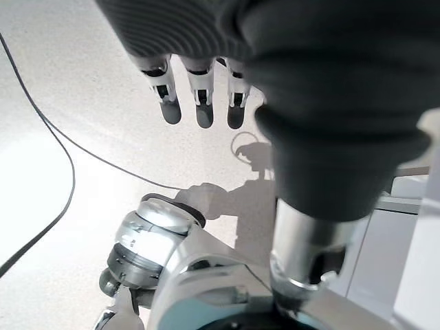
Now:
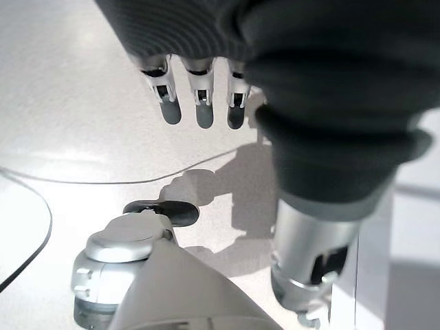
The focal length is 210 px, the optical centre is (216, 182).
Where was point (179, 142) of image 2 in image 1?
[207, 156]
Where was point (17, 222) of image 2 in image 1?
[45, 177]
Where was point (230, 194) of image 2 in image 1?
[235, 218]
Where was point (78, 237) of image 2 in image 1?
[91, 209]
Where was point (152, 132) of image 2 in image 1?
[188, 140]
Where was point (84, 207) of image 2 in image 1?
[107, 184]
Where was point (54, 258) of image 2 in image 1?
[63, 221]
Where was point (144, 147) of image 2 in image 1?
[177, 150]
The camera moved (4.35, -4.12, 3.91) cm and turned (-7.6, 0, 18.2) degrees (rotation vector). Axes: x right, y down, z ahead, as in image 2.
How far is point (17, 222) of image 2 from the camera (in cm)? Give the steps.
In image 1: (45, 177)
Lens distortion: small
Corrected for the turn = (45, 177) rotated by (7.6, 0, -18.2) degrees = (48, 203)
Parallax in x = 48 - 17 = 31 px
Pixels from centre = 48 - 216 = -168 px
Depth = (focal length * move right - pixels from centre * move ahead) / parallax = (210 * 4.35 - (-168) * 3.91) / 31 = (913.5 - (-656.88)) / 31 = 1570.38 / 31 = 50.7 cm
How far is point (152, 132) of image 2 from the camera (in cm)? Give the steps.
In image 1: (188, 140)
Lens distortion: small
Corrected for the turn = (188, 140) rotated by (7.6, 0, -18.2) degrees = (170, 122)
Parallax in x = 170 - 152 = 18 px
Pixels from centre = 170 - 216 = -46 px
Depth = (focal length * move right - pixels from centre * move ahead) / parallax = (210 * 4.35 - (-46) * 3.91) / 18 = (913.5 - (-179.86)) / 18 = 1093.36 / 18 = 60.7 cm
